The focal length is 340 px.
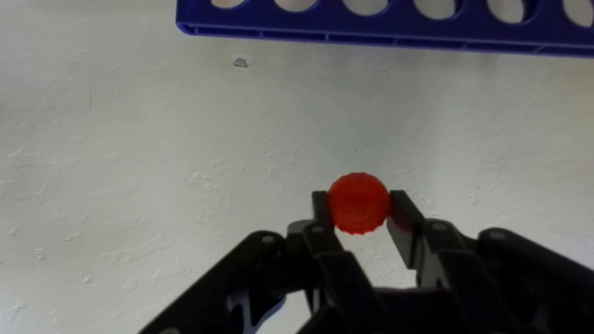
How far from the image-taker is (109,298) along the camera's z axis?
30.8 cm

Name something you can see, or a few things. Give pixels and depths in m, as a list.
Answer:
- wall (139,162): 0.306 m
- red-orange chip (358,200): 0.157 m

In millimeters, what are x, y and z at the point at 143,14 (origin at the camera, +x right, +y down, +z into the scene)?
(-137, -136, 300)

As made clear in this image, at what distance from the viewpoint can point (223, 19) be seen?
0.171 metres

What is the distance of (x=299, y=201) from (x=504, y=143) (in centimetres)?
21.0

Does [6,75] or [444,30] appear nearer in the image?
[444,30]

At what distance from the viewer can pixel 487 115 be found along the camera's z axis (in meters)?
0.334

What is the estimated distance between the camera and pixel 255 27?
0.559 feet

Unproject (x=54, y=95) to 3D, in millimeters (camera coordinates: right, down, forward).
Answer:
(-213, -64, 297)

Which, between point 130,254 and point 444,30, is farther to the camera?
point 130,254

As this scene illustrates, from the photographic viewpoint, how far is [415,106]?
327 millimetres

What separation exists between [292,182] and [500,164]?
0.207 meters

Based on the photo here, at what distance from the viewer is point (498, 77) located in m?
0.333

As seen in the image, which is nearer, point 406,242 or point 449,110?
point 406,242

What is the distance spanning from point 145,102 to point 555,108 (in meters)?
0.393

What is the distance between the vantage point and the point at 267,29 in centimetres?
17.1

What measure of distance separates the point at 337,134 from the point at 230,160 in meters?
0.103

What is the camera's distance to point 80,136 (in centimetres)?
30.0
